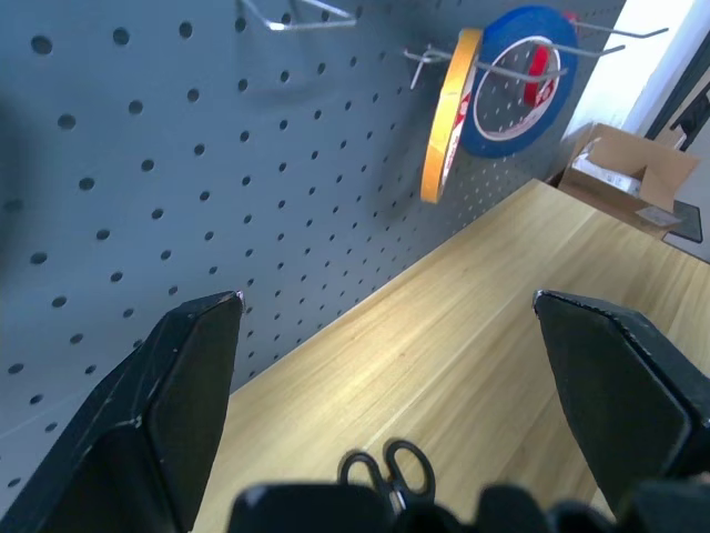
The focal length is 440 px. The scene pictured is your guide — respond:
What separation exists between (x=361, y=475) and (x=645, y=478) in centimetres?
25.4

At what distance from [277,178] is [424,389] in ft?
0.67

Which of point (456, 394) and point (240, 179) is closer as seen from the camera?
point (240, 179)

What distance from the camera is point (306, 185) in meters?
0.28

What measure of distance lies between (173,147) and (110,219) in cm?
4.2

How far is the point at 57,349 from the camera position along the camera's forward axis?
0.678 feet

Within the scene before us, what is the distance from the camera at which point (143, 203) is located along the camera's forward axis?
199 mm

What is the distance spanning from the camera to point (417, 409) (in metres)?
0.34

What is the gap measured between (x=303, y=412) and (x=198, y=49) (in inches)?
9.74

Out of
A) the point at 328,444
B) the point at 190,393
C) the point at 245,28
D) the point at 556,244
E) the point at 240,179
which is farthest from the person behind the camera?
the point at 556,244

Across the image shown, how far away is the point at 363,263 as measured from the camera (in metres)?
0.38

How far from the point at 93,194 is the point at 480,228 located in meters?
0.41

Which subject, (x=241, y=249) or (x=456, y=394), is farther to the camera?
(x=456, y=394)

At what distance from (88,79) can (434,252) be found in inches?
14.45

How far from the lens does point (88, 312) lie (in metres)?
0.21

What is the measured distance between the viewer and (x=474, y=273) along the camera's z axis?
1.488 ft

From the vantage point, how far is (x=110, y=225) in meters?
0.19

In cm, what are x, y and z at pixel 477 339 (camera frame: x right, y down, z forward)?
(11.0, 6.3, 39.3)

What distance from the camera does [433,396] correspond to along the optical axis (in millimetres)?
347

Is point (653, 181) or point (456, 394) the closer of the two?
point (456, 394)

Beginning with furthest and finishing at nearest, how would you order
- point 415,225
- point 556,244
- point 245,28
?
point 556,244, point 415,225, point 245,28

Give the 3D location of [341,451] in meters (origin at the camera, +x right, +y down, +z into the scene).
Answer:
(-0.009, 0.128, 0.307)

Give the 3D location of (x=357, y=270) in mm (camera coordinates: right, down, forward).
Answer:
(3, 1, 381)
